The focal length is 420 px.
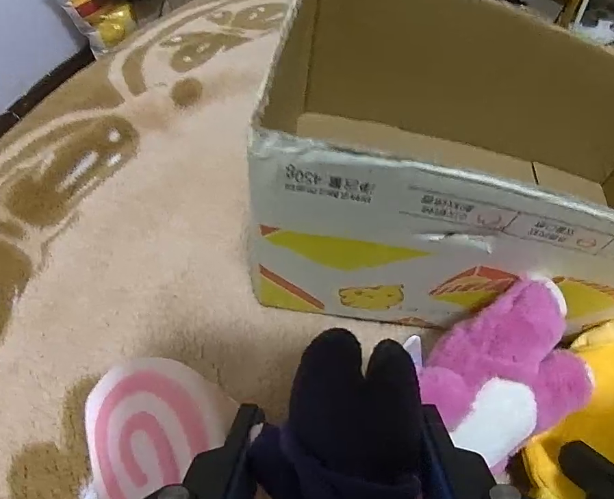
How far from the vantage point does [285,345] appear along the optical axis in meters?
0.193

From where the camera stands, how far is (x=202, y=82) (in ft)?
0.970

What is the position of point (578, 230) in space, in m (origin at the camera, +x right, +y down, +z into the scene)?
(0.087, -0.009, 0.117)

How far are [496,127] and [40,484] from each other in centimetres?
32.8

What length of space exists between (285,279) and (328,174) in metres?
0.069

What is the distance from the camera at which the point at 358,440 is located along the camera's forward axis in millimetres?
83

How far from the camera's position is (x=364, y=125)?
271 mm

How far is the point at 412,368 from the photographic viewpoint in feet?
0.320

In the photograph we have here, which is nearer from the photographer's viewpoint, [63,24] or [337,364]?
[337,364]

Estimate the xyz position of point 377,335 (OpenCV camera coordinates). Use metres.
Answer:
(0.034, 0.041, 0.199)

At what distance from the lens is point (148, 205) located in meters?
0.234

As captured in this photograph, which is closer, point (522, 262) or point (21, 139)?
point (522, 262)

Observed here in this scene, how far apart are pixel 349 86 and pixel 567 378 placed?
0.202 m

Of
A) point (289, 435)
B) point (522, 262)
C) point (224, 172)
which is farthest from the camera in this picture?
point (224, 172)

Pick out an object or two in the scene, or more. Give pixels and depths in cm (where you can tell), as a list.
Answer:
- pink-and-white swirl plush [146,435]
- beige patterned rug [70,285]: 20.2 cm
- open cardboard box [481,243]: 13.3 cm

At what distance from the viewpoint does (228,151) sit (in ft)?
0.850

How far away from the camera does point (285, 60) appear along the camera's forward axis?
146mm

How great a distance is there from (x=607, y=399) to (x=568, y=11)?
108.8 cm
